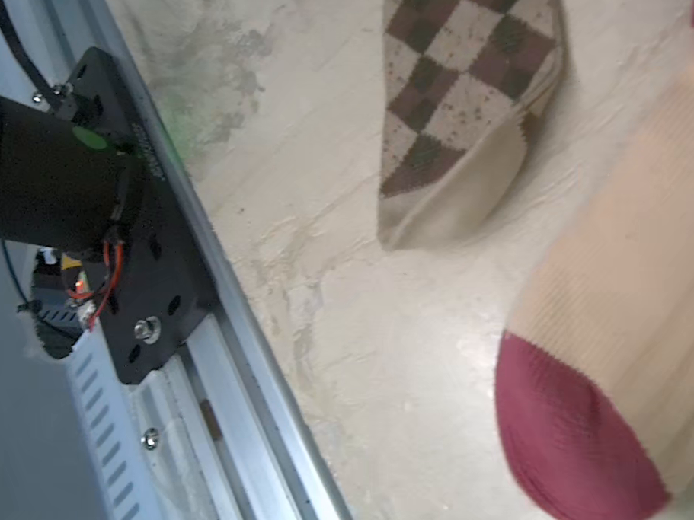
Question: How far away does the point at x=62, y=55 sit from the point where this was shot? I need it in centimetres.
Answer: Estimated at 42.7 centimetres.

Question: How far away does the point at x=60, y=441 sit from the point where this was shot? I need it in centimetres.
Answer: Estimated at 34.1 centimetres.

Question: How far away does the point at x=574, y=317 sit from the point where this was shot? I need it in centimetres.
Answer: Estimated at 15.3 centimetres.

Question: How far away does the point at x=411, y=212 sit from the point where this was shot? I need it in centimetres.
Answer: Estimated at 16.2 centimetres.

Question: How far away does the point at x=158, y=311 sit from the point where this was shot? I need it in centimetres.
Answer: Estimated at 28.9 centimetres.

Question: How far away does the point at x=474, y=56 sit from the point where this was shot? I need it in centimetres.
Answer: Estimated at 18.8 centimetres.

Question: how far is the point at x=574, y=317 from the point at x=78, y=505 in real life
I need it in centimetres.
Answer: That's roughly 28.9 centimetres.

